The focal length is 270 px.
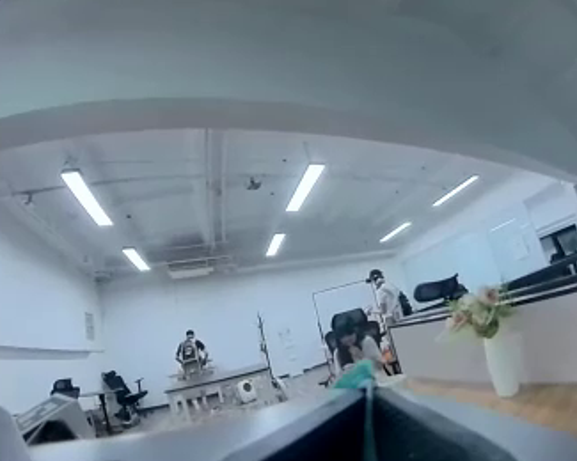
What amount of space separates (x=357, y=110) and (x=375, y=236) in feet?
14.553

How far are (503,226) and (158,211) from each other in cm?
604.8

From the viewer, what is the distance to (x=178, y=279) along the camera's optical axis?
5.420m

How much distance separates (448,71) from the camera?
1.952 meters

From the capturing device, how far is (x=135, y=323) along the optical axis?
4980 millimetres

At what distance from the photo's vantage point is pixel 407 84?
1.705 meters

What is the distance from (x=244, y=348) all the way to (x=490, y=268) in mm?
4982

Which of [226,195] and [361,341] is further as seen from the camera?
[226,195]

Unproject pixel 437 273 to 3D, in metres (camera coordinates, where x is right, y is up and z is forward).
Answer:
(3.038, -0.884, 4.853)

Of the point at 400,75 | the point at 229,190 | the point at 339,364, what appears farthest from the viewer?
the point at 229,190

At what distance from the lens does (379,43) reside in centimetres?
180.2

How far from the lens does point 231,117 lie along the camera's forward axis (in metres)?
1.397

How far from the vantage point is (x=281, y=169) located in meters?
3.988

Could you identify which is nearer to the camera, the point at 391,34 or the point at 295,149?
the point at 391,34

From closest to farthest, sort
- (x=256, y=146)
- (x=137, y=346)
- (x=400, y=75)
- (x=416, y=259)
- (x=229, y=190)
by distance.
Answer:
(x=400, y=75) → (x=256, y=146) → (x=229, y=190) → (x=137, y=346) → (x=416, y=259)

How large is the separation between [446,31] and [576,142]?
3115 millimetres

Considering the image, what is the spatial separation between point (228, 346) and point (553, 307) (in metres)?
5.425

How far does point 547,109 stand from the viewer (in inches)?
101.41

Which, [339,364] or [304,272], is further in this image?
[304,272]

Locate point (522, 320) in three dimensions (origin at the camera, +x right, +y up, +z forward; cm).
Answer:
(60.8, -23.6, 50.0)

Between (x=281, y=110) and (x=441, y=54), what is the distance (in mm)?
1893

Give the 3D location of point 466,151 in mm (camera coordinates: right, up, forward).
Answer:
(1450, 717, 1890)

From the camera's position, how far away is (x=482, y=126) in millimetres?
1831
